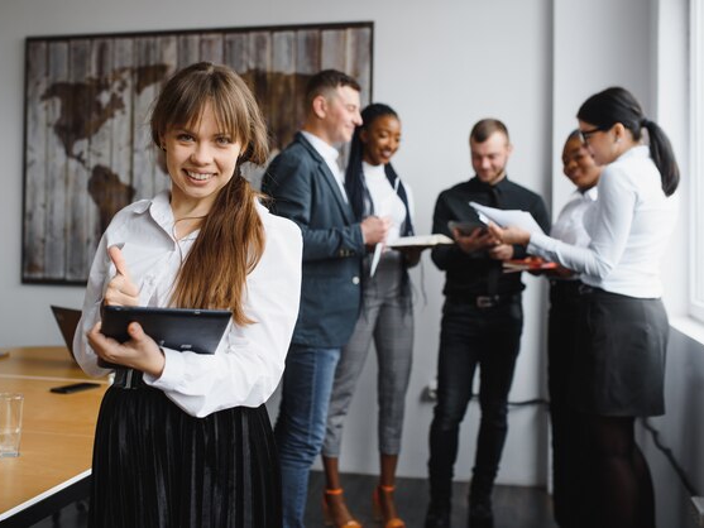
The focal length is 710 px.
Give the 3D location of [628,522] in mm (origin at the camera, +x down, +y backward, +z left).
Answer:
(798, -2193, -854)

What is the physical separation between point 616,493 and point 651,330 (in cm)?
52

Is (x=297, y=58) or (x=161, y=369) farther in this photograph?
(x=297, y=58)

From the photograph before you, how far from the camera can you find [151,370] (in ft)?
3.69

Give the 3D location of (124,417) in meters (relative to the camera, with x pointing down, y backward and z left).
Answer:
(0.27, -1.25, 0.40)

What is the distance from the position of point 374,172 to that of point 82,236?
175 centimetres

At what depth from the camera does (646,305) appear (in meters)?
2.16

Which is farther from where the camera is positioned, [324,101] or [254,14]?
[254,14]

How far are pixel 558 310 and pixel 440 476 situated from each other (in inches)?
31.0

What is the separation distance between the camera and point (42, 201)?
3.84 meters

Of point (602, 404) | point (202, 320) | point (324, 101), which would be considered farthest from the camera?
point (324, 101)

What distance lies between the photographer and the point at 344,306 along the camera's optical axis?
2500mm

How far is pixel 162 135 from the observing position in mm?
1335

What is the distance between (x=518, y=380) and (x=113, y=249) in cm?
257

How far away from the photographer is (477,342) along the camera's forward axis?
280 centimetres

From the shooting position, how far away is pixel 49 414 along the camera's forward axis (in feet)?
6.02

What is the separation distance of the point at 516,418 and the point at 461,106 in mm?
1512

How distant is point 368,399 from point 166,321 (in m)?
2.52

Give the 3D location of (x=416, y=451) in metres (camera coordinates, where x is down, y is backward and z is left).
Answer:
(0.92, -3.50, -0.32)

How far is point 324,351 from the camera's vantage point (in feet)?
7.91

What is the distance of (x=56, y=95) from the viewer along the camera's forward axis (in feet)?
12.5

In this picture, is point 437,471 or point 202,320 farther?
point 437,471

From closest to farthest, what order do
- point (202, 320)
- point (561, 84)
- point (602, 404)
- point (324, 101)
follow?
point (202, 320) → point (602, 404) → point (324, 101) → point (561, 84)
